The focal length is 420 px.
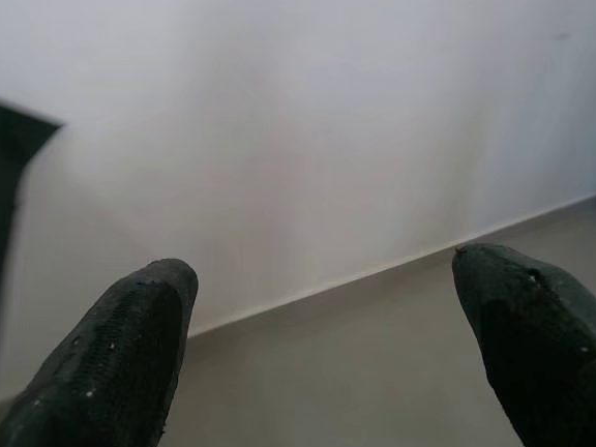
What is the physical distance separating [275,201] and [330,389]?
399 mm

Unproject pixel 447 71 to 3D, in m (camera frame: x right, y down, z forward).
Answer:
(0.310, -0.315, 0.871)

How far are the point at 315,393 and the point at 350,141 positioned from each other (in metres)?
0.517

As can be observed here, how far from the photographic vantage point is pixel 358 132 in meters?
0.864

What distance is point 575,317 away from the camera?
6.5 centimetres

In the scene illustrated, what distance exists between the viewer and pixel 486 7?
0.830 m

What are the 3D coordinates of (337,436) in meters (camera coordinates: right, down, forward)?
(0.076, 0.404, 0.799)

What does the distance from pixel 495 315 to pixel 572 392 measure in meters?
0.019

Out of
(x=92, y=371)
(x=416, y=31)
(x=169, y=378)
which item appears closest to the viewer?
(x=92, y=371)

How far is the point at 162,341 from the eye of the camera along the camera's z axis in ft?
0.256

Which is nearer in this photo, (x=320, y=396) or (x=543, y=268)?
(x=543, y=268)

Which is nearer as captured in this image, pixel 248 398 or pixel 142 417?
pixel 142 417

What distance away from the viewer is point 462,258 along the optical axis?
0.100m

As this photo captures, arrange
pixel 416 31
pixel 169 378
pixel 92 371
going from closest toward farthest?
pixel 92 371 → pixel 169 378 → pixel 416 31

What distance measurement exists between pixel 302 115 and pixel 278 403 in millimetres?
566

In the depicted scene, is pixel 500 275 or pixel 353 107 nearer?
pixel 500 275

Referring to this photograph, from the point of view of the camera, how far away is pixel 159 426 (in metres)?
0.078

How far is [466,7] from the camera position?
32.04 inches

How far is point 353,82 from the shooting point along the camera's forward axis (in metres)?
0.805

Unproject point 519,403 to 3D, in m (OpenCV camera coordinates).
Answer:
(0.039, 0.032, 0.074)

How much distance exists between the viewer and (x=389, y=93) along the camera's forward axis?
0.845 m

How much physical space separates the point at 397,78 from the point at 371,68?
64 mm
